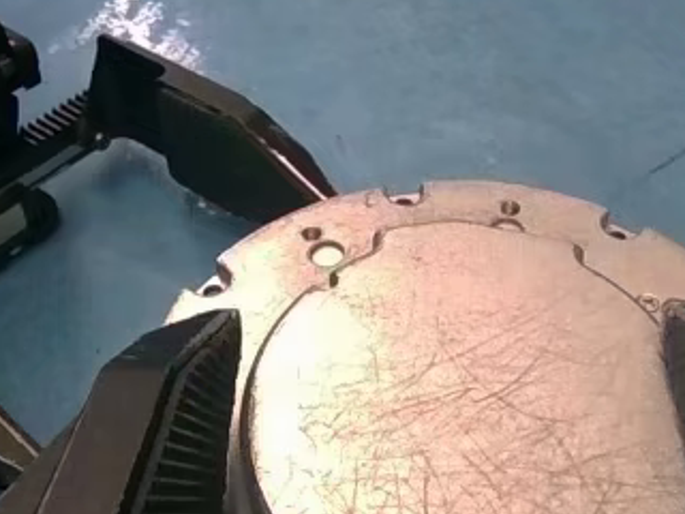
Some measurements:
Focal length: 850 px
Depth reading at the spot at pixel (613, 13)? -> 242mm
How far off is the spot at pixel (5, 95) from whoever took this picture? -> 180mm
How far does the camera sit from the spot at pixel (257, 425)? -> 102mm
